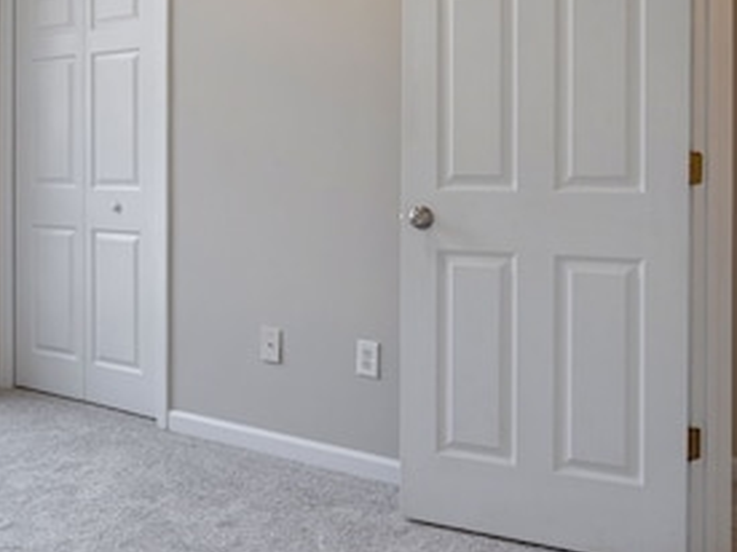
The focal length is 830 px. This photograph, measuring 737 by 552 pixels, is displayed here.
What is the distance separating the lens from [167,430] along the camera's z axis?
131 inches

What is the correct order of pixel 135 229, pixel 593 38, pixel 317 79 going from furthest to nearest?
1. pixel 135 229
2. pixel 317 79
3. pixel 593 38

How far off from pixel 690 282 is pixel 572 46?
2.27ft

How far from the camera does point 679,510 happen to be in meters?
2.39

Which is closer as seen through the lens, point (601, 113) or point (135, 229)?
point (601, 113)

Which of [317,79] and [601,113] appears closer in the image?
[601,113]

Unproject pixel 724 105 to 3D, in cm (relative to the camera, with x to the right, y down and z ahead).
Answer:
(94, -47, 235)

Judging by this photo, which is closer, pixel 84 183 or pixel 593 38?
pixel 593 38

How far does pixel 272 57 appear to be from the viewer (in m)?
2.96

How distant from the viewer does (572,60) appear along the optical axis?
2.32 meters

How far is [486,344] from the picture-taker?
2510 millimetres

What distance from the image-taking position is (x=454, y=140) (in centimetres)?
247

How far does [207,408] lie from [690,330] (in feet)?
5.79

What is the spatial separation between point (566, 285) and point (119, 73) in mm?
2055

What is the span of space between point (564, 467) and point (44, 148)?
256 cm

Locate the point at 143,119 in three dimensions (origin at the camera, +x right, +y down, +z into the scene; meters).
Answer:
(-0.95, -0.66, 3.34)

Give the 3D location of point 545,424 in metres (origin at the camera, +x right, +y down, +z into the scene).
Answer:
(0.47, 0.40, 2.48)

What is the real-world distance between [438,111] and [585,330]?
2.42ft

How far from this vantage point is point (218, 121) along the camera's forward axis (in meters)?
3.10

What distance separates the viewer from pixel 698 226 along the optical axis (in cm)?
233

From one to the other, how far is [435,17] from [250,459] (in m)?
1.69

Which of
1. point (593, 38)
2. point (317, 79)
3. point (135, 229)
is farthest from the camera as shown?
point (135, 229)

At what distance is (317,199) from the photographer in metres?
2.95
